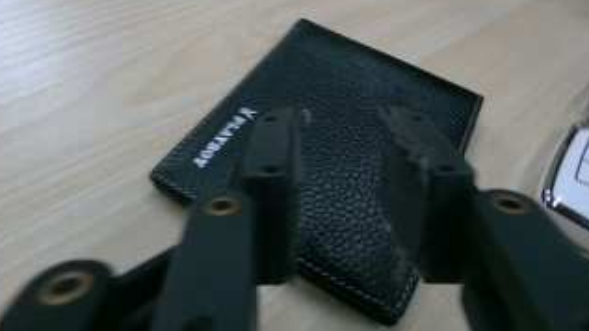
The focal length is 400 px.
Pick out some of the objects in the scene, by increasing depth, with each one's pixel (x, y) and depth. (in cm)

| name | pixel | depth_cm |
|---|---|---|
| black plastic part | [428, 186] | 9.2 |
| black plastic part | [268, 172] | 9.5 |
| black leather wallet | [346, 248] | 13.3 |

